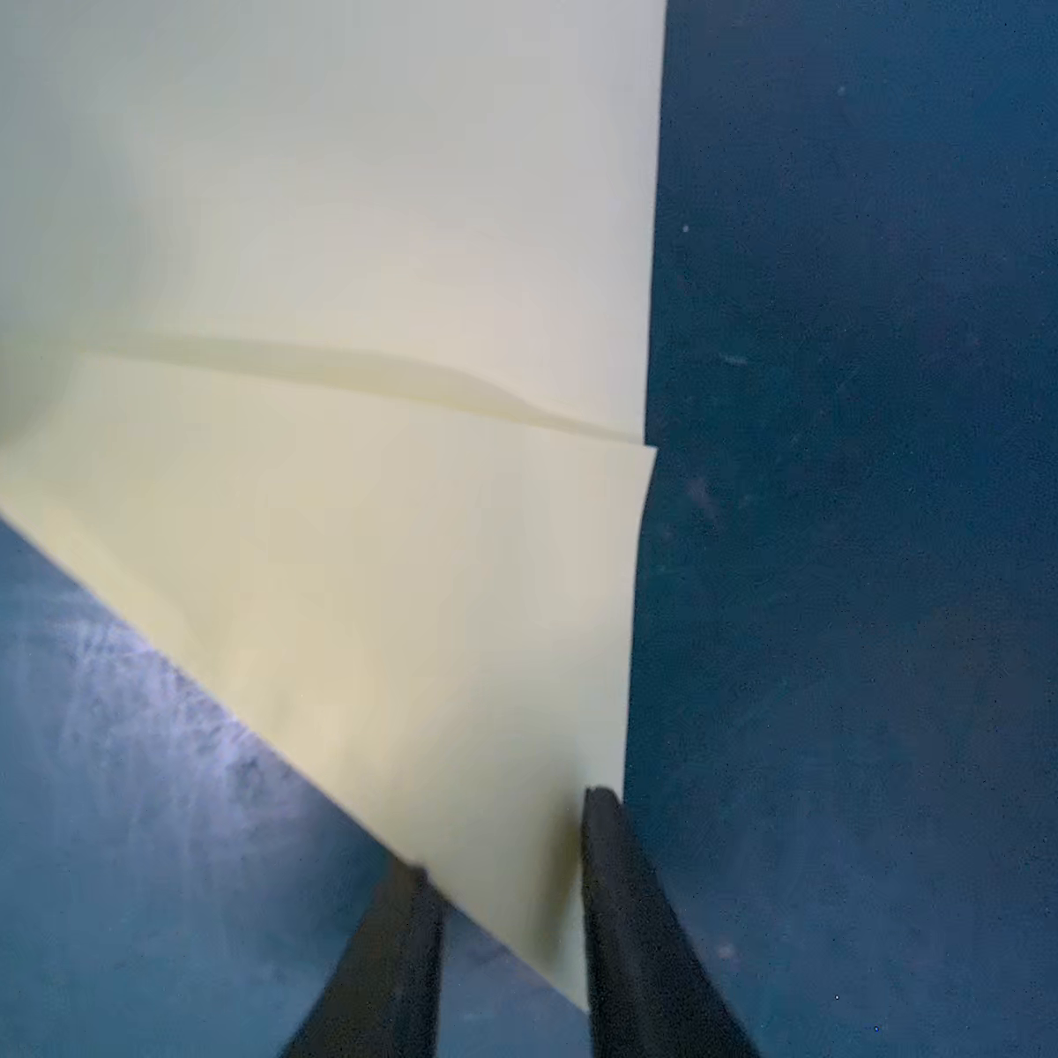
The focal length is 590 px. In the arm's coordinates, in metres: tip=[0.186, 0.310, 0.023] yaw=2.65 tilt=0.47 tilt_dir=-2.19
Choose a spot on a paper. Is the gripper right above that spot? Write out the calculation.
Paper: at (285, 229)
Going straight down, the gripper lands at: (486, 792)
Error right in the picture: about -0.031 m
Error up in the picture: about 0.087 m
Picture right, in the arm's axes = (cos(yaw), sin(yaw)) = (cos(2.65), sin(2.65)) = (-0.882, 0.472)
Picture up, in the arm's axes = (-sin(yaw), cos(yaw)) = (-0.472, -0.882)
Move = error right * picture right + error up * picture up = -0.031 * (-0.882, 0.472) + 0.087 * (-0.472, -0.882) = (-0.014, -0.091) m
New position = tip + move = (0.186, 0.310) + (-0.014, -0.091) = (0.172, 0.219) m
Distance to move = sqrt((-0.014)^2 + (-0.091)^2) = 0.092 m
Lined up (within 0.02 m)? 0.092 >= 0.02, so no
